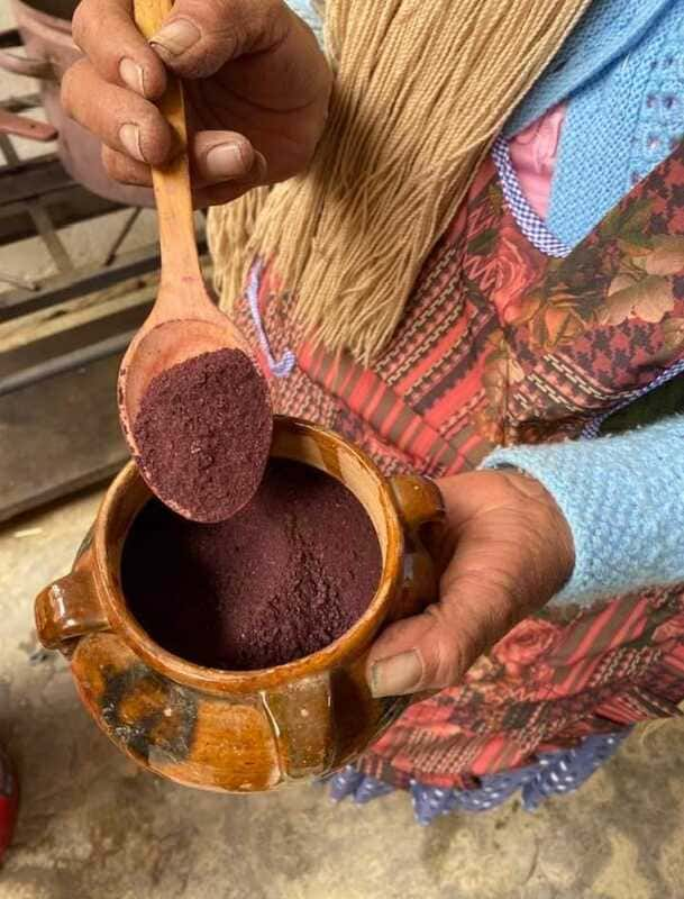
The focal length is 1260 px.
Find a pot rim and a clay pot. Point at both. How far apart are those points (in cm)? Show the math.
Pot rim: pixel (257, 675), depth ≈ 48.4 cm
Clay pot: pixel (242, 704), depth ≈ 49.9 cm
Gap across the image ≈ 1.6 cm
Depth gap = 49.9 − 48.4 = 1.5 cm
Distance = √(gap across the image² + depth gap²) = √(1.6² + 1.5²) = 2.2 cm
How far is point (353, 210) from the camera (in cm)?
65.8
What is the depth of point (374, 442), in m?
0.71
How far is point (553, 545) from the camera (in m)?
0.57
